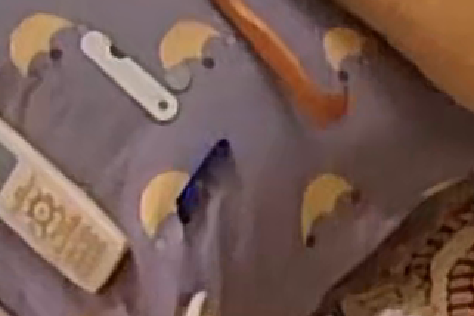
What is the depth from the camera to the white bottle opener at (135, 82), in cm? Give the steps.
Edges: (84, 33), (176, 117)
Actual span parallel to the image plane ~ 8.9 cm
Span in pixels = sqrt((176 - 84)**2 + (117 - 33)**2) = 125 px
Focal length ~ 1140 px
Depth = focal length * actual span / span in pixels = 1140 * 8.9 / 125 = 81.2 cm
